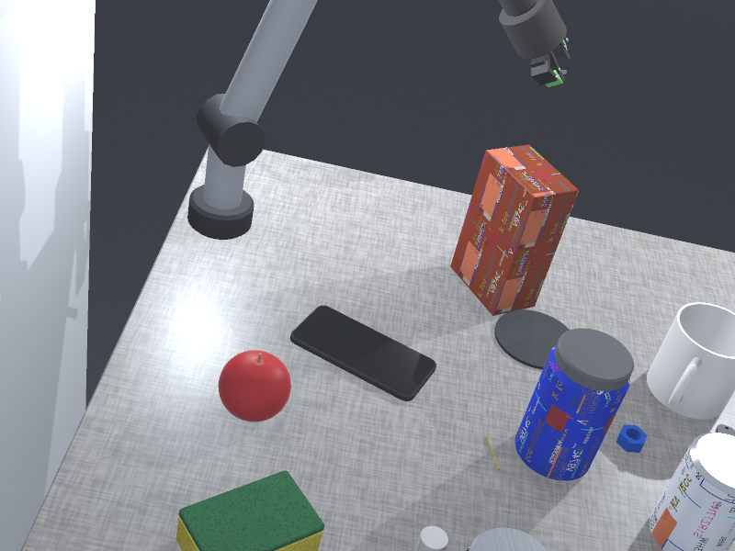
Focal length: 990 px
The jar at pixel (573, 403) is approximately eight centimetres in width.
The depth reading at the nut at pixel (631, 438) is one hundred four centimetres.
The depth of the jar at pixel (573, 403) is ninety centimetres.
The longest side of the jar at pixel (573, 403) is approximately fifteen centimetres.
